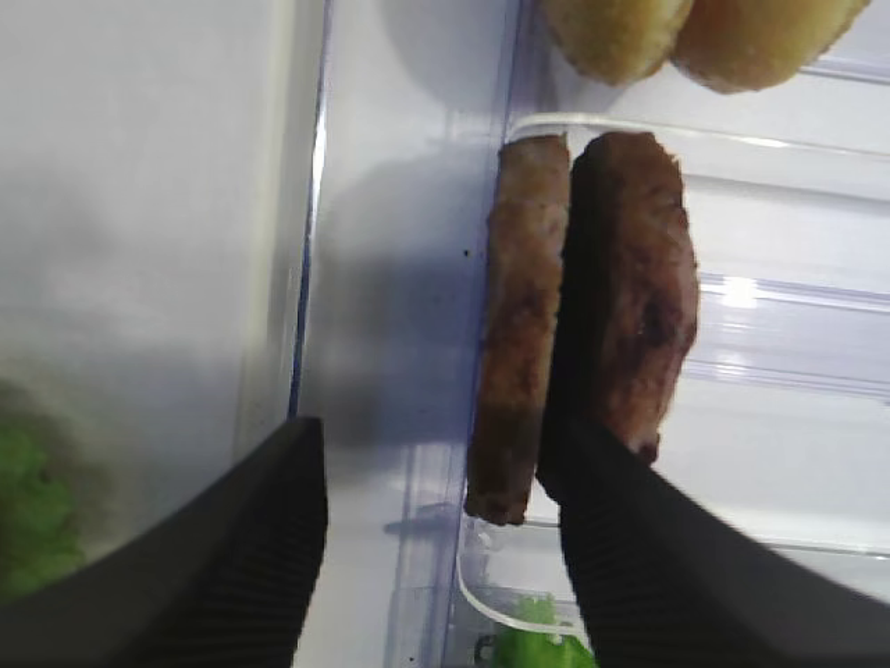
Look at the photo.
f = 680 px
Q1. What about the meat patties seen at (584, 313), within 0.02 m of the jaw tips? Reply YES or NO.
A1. NO

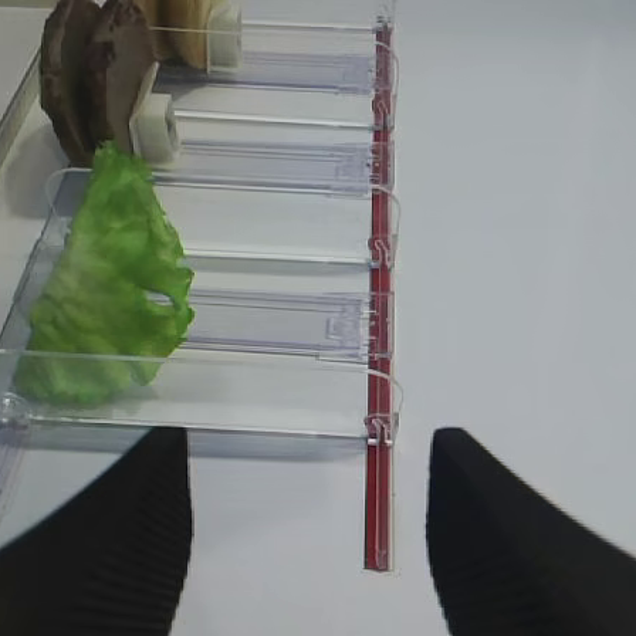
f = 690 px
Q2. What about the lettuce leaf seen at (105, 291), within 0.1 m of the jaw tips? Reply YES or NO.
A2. NO

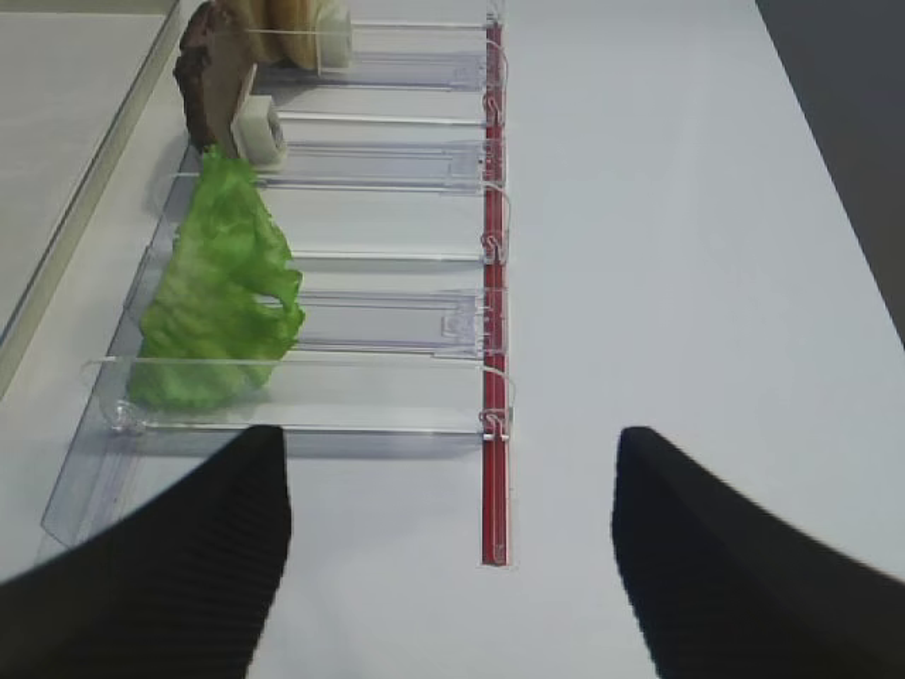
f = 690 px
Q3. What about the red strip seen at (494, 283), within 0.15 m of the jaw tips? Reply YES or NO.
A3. NO

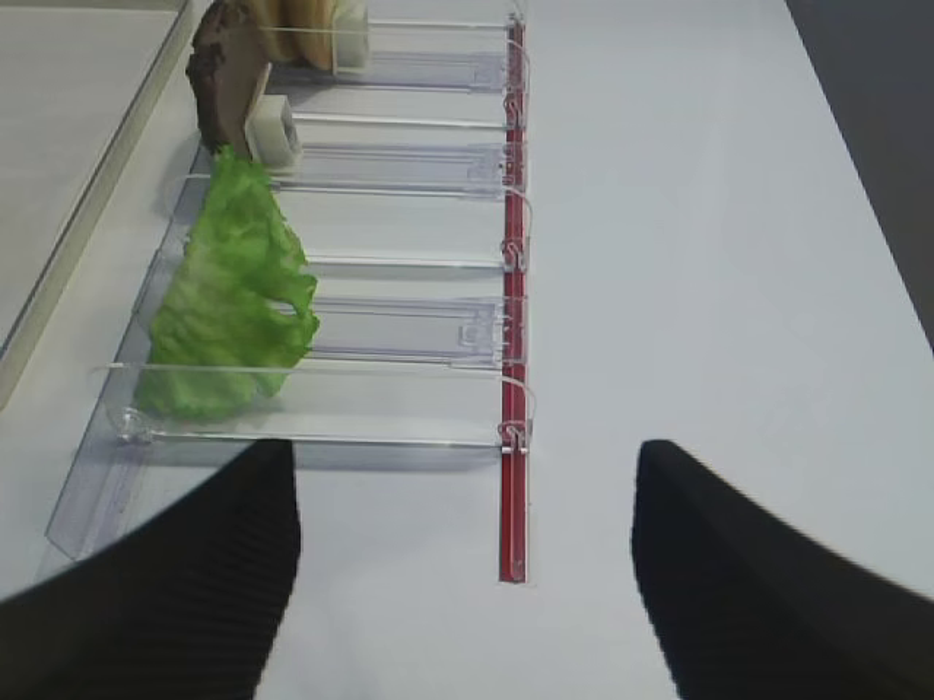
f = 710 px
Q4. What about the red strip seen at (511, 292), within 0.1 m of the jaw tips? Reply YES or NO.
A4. NO

